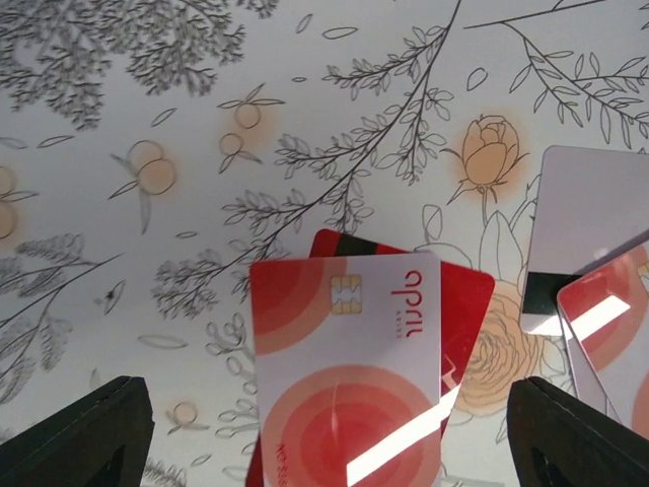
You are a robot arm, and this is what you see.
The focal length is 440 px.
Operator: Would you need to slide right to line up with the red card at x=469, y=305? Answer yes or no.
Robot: yes
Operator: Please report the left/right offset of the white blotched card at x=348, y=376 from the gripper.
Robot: right 0.005 m
